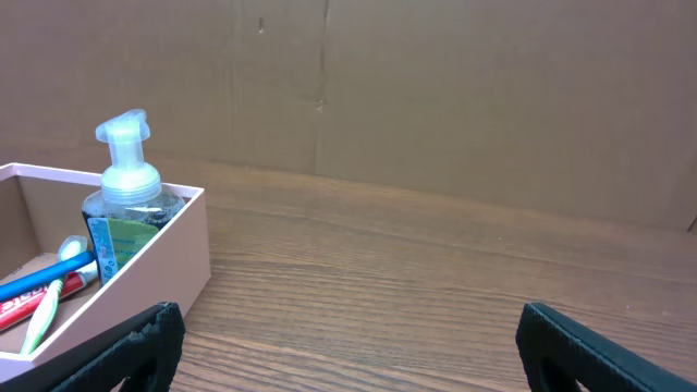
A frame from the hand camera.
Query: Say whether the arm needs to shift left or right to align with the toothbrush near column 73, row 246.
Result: left
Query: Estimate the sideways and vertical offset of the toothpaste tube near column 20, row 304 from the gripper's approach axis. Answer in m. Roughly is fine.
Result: left: 0.27 / down: 0.13
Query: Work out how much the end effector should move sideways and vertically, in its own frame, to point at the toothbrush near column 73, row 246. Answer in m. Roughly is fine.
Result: left: 0.26 / down: 0.11
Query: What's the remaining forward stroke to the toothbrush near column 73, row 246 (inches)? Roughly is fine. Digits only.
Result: 8
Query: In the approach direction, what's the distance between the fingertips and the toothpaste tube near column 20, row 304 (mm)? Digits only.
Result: 151
